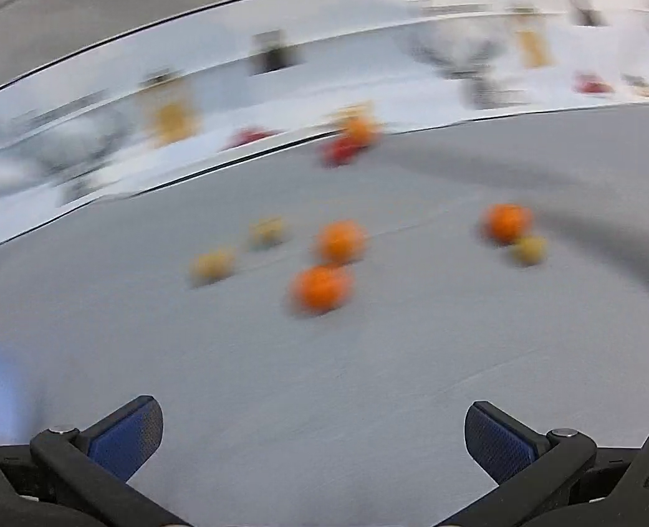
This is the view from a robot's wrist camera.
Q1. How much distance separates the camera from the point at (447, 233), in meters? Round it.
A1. 0.43 meters.

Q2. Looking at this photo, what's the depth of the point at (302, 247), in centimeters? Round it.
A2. 43 centimeters.

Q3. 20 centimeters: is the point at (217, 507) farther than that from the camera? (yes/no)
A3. Yes.

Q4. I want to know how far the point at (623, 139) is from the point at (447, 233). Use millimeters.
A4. 386 millimeters.

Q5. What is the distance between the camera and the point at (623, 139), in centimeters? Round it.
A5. 57 centimeters.

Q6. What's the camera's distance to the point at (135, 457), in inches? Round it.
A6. 4 inches.

